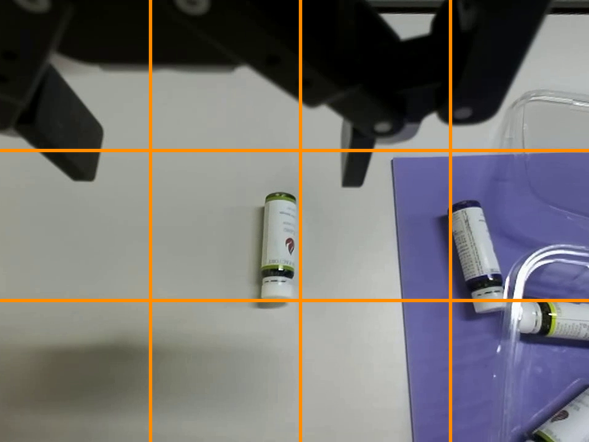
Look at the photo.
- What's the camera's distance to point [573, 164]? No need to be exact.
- 35 centimetres
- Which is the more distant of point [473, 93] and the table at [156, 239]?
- the table at [156, 239]
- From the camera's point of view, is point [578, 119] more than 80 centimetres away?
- no
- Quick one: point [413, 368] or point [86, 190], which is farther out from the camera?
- point [86, 190]
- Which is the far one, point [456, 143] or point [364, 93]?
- point [456, 143]
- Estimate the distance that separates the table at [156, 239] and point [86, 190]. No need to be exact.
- 8 centimetres
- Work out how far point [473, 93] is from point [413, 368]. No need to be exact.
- 25 centimetres
